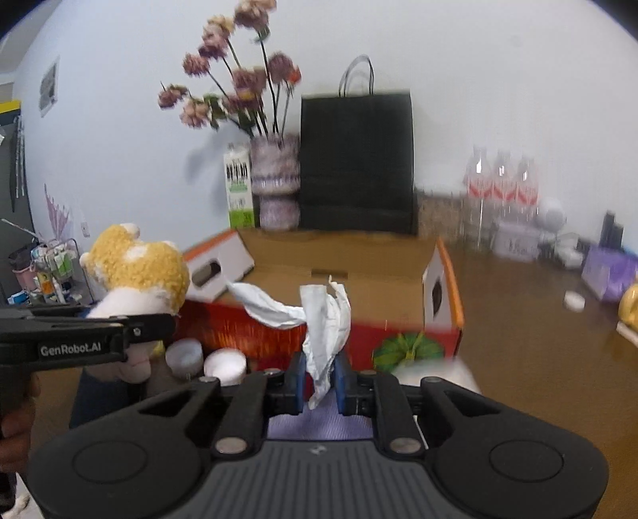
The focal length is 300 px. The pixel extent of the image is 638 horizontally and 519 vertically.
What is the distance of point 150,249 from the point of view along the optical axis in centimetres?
20.1

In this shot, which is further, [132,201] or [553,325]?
[132,201]

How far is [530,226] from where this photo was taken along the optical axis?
538mm

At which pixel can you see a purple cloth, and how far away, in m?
[319, 419], 0.220 m

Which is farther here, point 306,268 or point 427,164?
point 427,164

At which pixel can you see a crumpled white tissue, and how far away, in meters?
[315,319], 0.141 meters

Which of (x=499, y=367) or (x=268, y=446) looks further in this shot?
(x=499, y=367)

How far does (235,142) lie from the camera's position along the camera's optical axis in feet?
2.350

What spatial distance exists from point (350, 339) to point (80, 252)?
191.0 centimetres

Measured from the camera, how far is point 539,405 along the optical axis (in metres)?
0.208

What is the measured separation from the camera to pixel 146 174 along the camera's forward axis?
951 mm

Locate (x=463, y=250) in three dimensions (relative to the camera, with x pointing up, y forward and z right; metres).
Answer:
(0.079, 0.571, 0.300)

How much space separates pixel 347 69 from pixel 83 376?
79.7cm

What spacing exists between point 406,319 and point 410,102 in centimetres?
44.1

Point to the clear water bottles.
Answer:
(503,180)

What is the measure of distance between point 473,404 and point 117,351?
159 mm

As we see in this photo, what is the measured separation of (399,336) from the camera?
226 mm

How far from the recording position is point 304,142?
62.0cm

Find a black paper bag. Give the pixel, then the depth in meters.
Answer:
(355, 160), 0.599 meters

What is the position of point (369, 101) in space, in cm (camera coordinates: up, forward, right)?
(39.5, 53.1, 10.3)

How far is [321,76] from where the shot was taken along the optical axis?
0.621 metres
